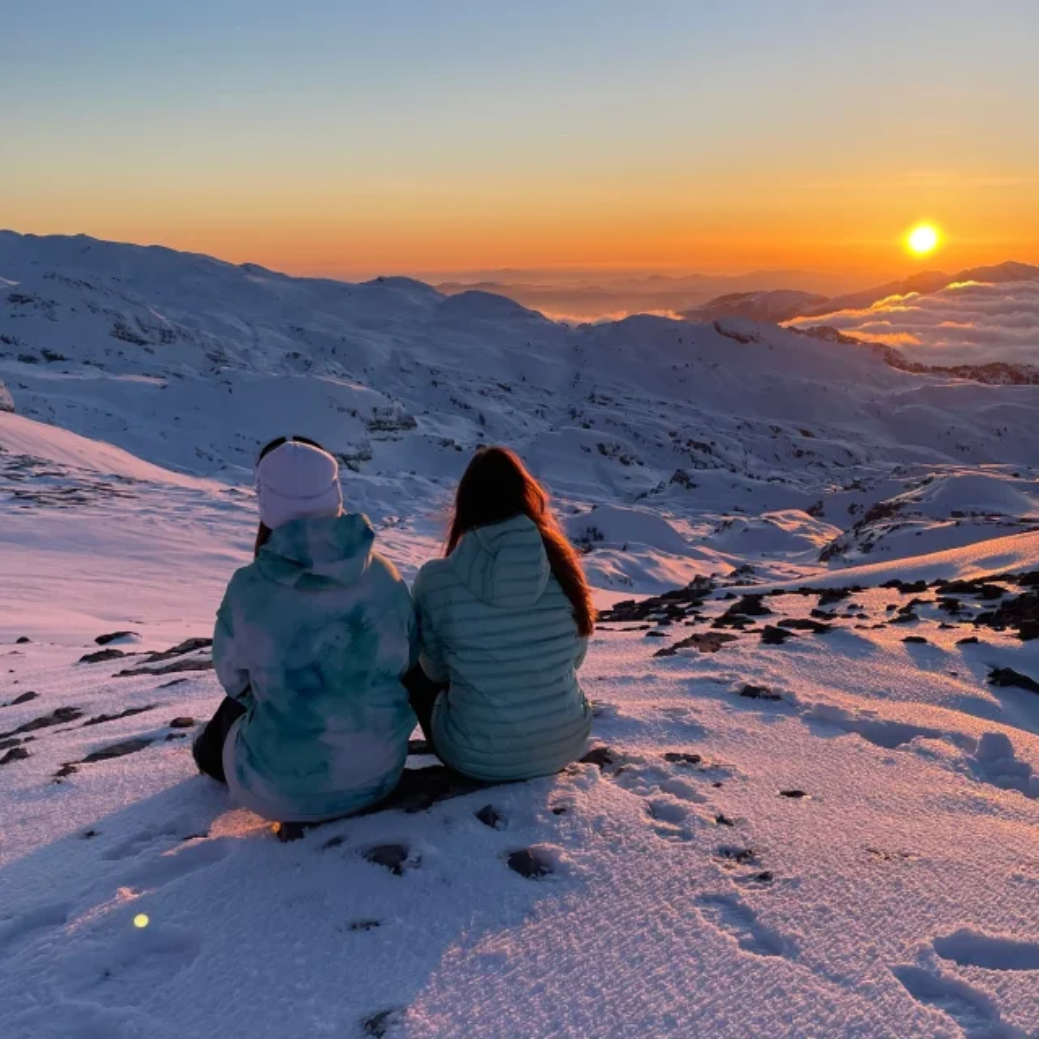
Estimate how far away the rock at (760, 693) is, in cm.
527.7
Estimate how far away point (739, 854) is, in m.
3.143
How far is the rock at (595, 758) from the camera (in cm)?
404.1
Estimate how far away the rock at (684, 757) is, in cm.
407.4
